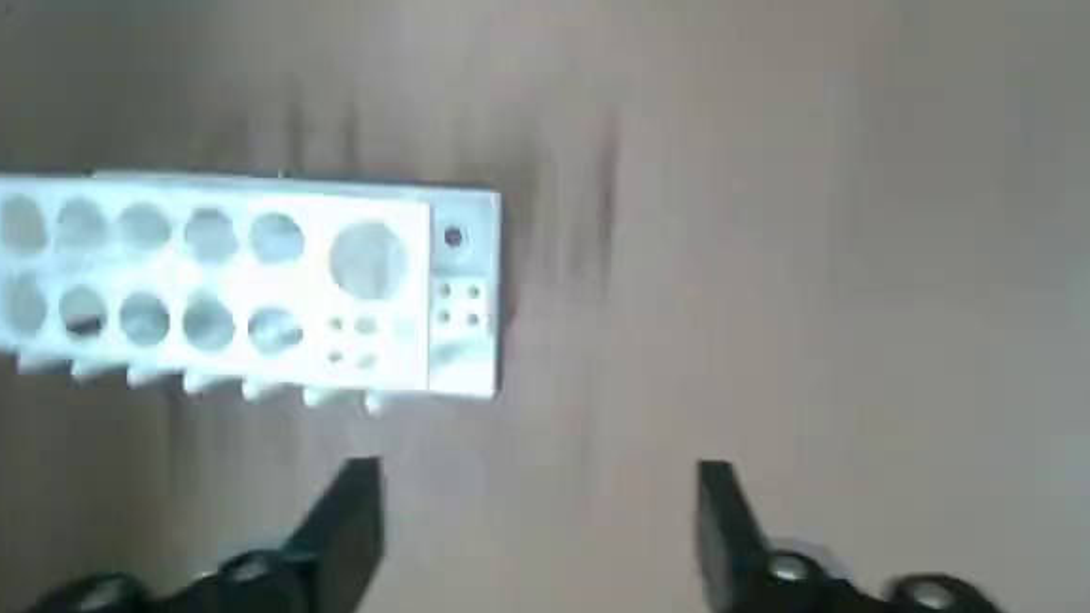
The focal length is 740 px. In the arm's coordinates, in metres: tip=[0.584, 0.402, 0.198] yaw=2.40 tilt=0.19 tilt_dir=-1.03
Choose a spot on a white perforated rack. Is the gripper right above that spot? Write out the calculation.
White perforated rack: pixel (267, 284)
Going straight down, the gripper lands at: (641, 314)
Offset right in the image: about -0.129 m
Offset up in the image: about 0.025 m
Image right, in the arm's axes = (cos(yaw), sin(yaw)) = (cos(2.40), sin(2.40)) = (-0.737, 0.675)
Image up, in the arm's axes = (-sin(yaw), cos(yaw)) = (-0.675, -0.737)
Move = offset right * image right + offset up * image up = -0.129 * (-0.737, 0.675) + 0.025 * (-0.675, -0.737) = (0.078, -0.106) m
Goal = tip + move = (0.584, 0.402) + (0.078, -0.106) = (0.662, 0.296) m
Distance to move = sqrt(0.078^2 + (-0.106)^2) = 0.132 m
Lined up (within 0.02 m)? 0.132 >= 0.02, so no
